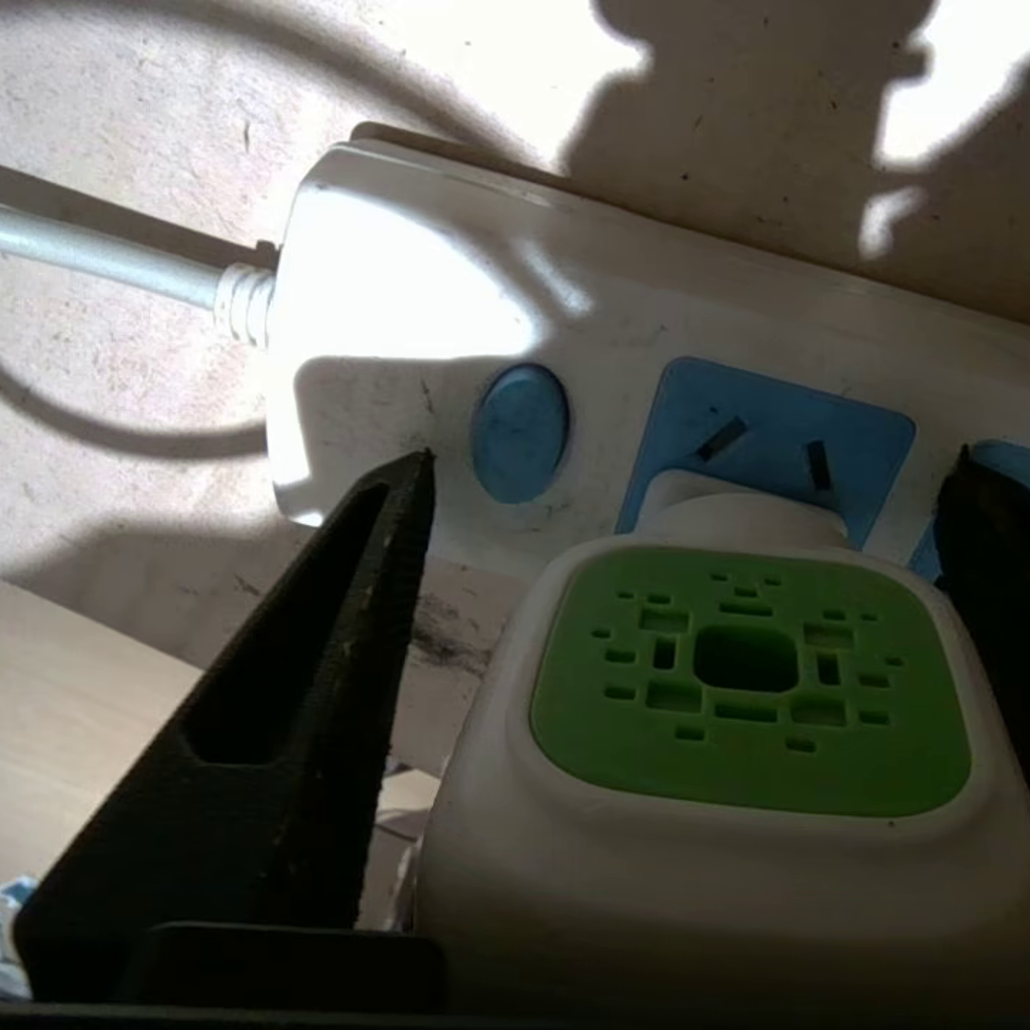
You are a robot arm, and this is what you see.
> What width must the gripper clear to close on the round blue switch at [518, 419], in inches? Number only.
0.5
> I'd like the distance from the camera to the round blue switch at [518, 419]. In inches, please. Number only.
5.0
